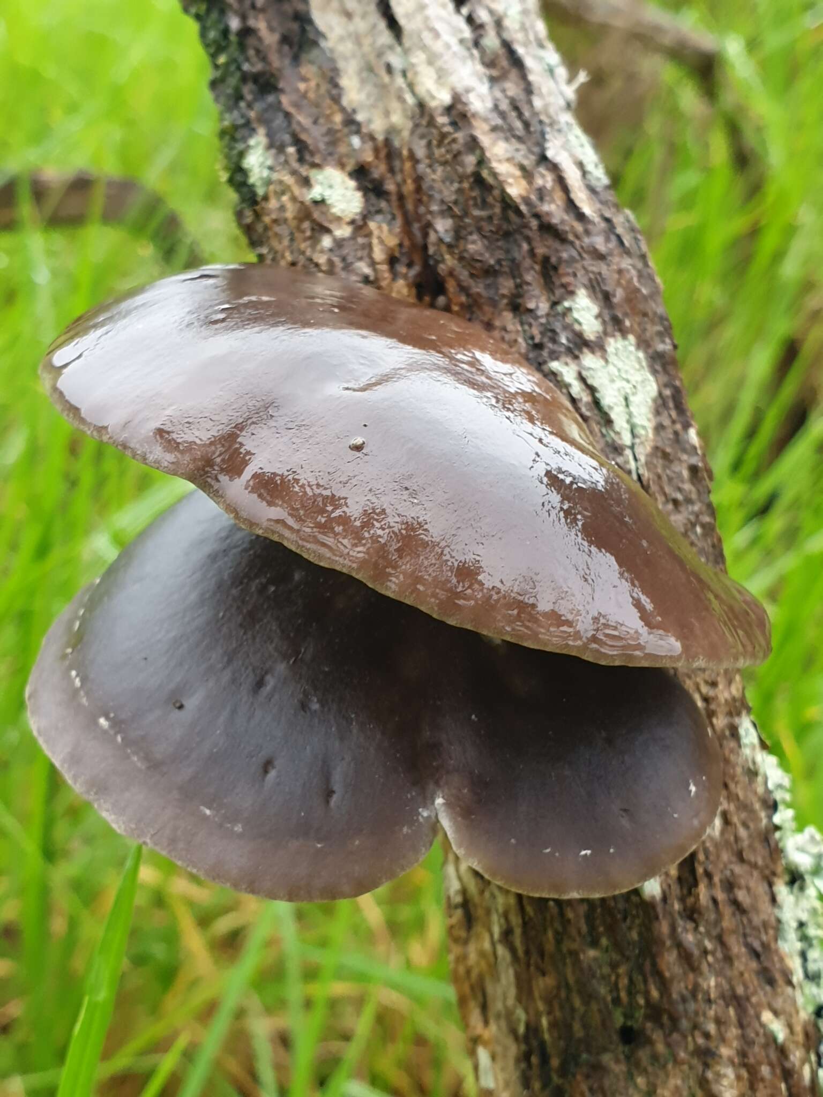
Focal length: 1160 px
The depth of the shiny brown mushroom cap located at (x=398, y=463) is 12.6cm.
The nearer to the camera, of the pale green lichen patch located at (x=625, y=393) and the lower mushroom cap located at (x=352, y=728), is the lower mushroom cap.
Checking the spot at (x=448, y=468) against the spot at (x=147, y=626), the one with less depth is the spot at (x=448, y=468).
Judging by eye, the spot at (x=117, y=348) is 13.7cm from the camera.
The camera depth at the spot at (x=626, y=804) is 15.1cm.
The vector from the lower mushroom cap located at (x=352, y=728) to the spot at (x=117, y=348) has a length of 5.6cm.
